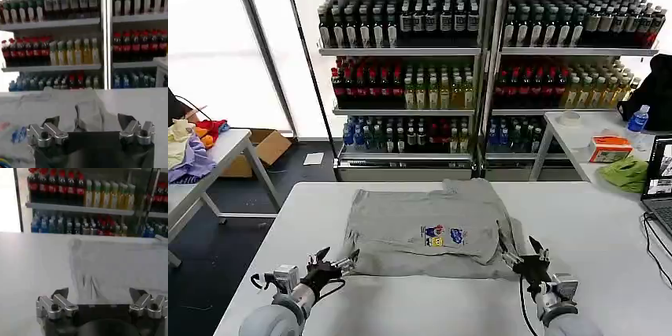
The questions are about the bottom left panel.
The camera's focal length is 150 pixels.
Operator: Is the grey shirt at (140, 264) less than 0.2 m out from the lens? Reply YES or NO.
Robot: NO
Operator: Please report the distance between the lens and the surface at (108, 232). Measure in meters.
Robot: around 1.35 m
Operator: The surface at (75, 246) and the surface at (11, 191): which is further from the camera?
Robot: the surface at (11, 191)
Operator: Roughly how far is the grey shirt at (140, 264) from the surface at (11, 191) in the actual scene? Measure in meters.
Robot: around 1.80 m
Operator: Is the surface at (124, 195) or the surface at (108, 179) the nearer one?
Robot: the surface at (124, 195)
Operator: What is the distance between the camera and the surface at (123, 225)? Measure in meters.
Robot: around 1.41 m
